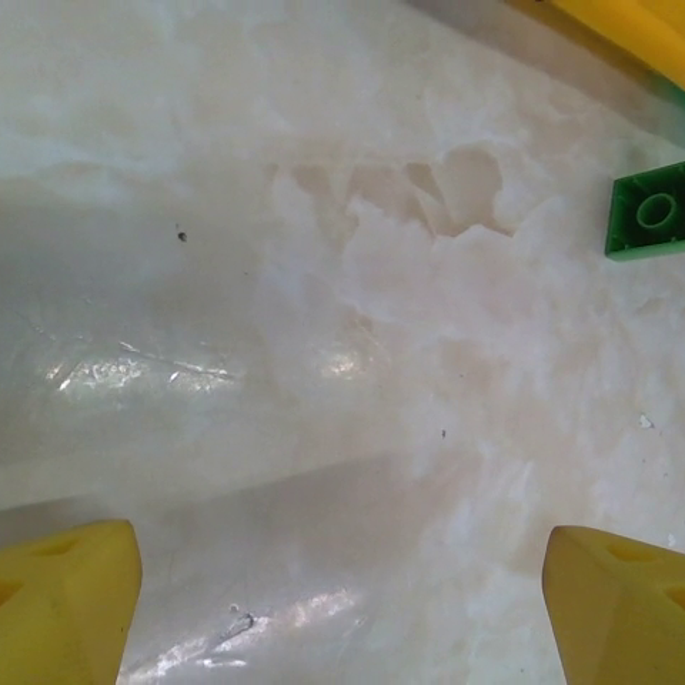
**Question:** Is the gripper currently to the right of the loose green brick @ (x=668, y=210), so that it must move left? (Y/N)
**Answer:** N

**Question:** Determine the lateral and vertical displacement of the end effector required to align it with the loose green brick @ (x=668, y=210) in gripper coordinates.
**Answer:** right 11.8 cm, up 2.8 cm

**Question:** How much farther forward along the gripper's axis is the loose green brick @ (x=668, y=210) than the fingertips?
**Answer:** 13.5 cm

